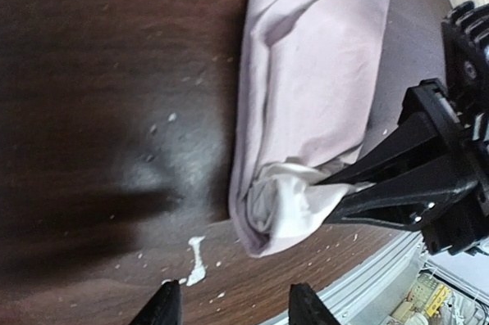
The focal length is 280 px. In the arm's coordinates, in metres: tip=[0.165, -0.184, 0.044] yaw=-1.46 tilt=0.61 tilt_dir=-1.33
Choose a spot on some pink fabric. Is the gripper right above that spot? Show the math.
Pink fabric: at (318, 4)
Where the gripper would land: (189, 241)
Offset right in the picture: about 0.066 m
Offset up in the picture: about 0.107 m
Picture right, in the arm's axes = (cos(yaw), sin(yaw)) = (cos(-1.46), sin(-1.46)) = (0.111, -0.994)
Picture up, in the arm's axes = (-sin(yaw), cos(yaw)) = (0.994, 0.111)
Move = offset right * picture right + offset up * picture up = 0.066 * (0.111, -0.994) + 0.107 * (0.994, 0.111) = (0.114, -0.054) m
Goal = tip + move = (0.165, -0.184) + (0.114, -0.054) = (0.279, -0.238) m
Length of the move = sqrt(0.114^2 + (-0.054)^2) = 0.126 m
Lined up (within 0.02 m)? 0.126 >= 0.02, so no
